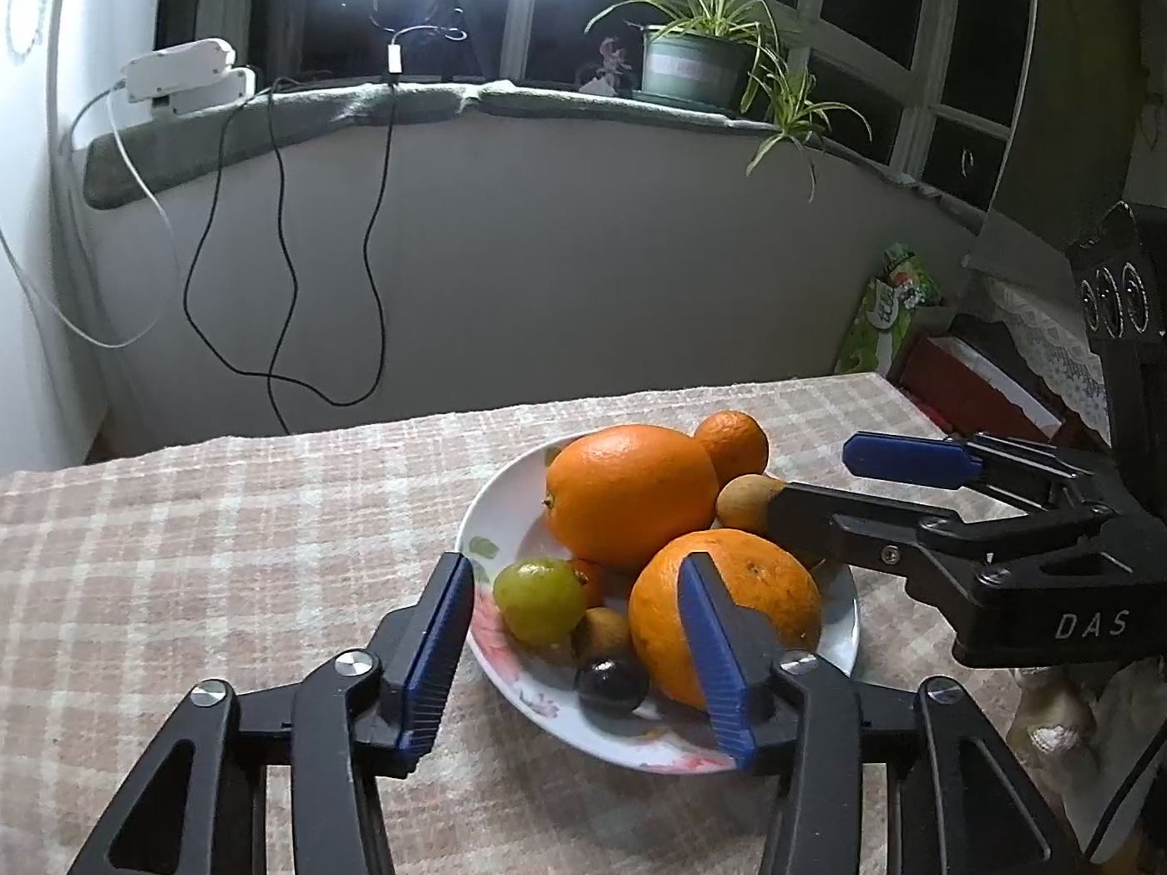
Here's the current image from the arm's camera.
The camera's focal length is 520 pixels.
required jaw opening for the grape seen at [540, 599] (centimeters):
3.3
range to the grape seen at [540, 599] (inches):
6.9
